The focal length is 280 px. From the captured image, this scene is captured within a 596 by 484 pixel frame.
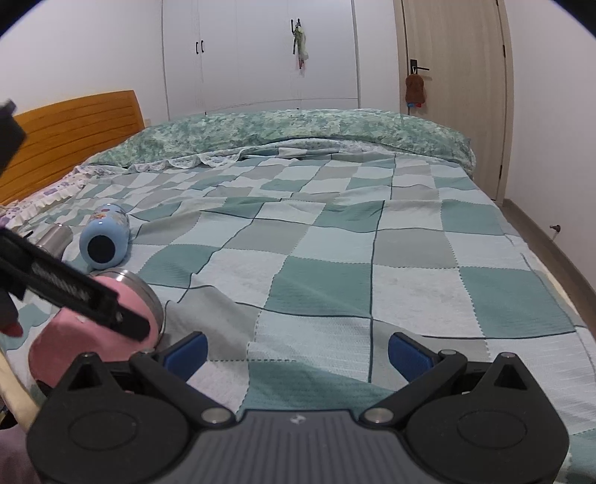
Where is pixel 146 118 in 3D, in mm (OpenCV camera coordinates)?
(-1297, -1289, 1838)

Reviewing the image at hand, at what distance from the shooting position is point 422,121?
0.840 metres

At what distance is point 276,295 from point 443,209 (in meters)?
0.309

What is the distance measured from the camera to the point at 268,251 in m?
0.342

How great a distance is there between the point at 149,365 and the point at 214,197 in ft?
1.554

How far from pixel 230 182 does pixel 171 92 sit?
215.5 cm

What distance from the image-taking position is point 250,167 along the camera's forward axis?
751mm

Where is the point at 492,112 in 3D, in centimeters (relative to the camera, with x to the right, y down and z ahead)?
(140.3, -113.9, 140.2)

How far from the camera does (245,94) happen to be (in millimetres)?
1840

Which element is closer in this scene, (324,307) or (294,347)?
(294,347)

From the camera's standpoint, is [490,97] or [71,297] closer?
[71,297]

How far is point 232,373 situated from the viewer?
183 millimetres

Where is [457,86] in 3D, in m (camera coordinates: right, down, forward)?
(1.115, -1.292, 1.395)

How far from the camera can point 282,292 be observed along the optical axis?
26.3 cm

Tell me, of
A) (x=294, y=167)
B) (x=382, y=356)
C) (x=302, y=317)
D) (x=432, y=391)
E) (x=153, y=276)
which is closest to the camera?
(x=432, y=391)

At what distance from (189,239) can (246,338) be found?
0.838 feet

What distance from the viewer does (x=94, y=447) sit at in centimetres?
3.6

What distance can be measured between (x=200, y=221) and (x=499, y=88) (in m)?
2.195

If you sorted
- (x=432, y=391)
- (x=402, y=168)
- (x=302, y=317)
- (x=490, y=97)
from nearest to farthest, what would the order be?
(x=432, y=391) < (x=302, y=317) < (x=402, y=168) < (x=490, y=97)

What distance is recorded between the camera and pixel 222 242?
374 millimetres

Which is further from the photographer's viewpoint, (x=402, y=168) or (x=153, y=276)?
(x=402, y=168)

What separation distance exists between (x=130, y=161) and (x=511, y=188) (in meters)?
2.477

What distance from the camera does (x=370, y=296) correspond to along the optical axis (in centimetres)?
24.8
